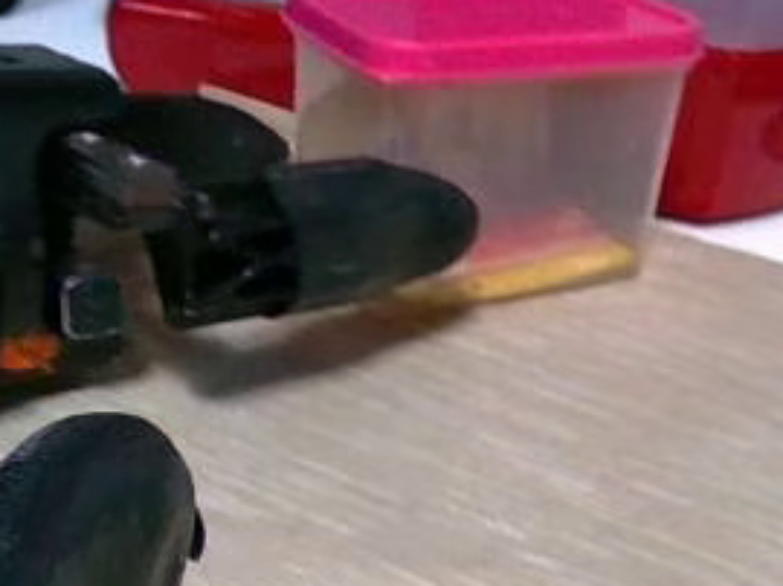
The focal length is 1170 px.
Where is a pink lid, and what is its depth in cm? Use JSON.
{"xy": [419, 24], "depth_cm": 25.7}
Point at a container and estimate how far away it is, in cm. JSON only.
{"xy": [514, 82], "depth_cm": 25.7}
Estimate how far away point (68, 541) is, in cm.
7.7
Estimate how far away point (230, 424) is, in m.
0.234
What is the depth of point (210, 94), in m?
0.389
